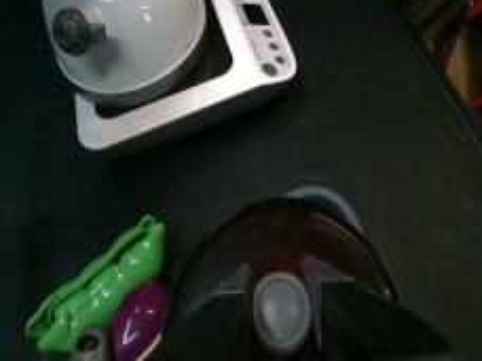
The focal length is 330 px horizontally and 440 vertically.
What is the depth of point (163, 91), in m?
0.272
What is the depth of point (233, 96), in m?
0.274
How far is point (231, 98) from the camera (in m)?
0.275
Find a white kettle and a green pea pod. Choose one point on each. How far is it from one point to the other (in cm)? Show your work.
White kettle: at (123, 30), depth ≈ 23.8 cm
Green pea pod: at (136, 256), depth ≈ 21.9 cm
Offset in the image plane ≈ 12.3 cm
Depth offset = 23.8 - 21.9 = 1.9 cm
Straight-line distance = sqrt(offset in the image plane^2 + depth offset^2) = sqrt(12.3^2 + 1.9^2) = 12.4 cm
